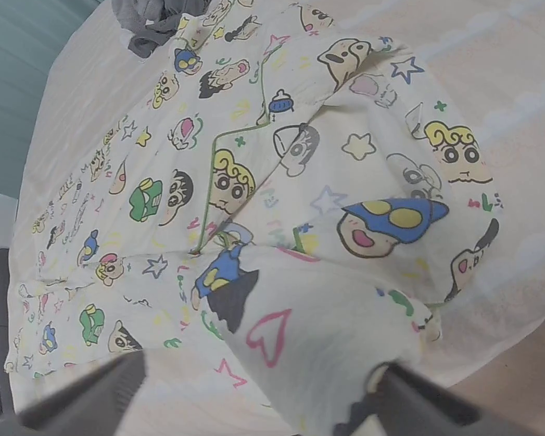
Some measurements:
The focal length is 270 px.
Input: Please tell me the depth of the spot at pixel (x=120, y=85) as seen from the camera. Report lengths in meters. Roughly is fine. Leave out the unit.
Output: 0.40
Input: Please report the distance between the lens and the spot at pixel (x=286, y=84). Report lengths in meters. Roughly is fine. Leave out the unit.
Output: 0.19
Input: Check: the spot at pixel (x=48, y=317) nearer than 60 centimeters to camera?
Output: Yes.
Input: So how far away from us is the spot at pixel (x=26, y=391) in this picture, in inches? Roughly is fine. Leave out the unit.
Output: 12
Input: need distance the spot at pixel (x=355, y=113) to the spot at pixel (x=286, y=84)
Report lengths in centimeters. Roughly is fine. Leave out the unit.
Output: 6
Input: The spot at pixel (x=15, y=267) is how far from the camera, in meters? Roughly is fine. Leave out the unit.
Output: 0.45
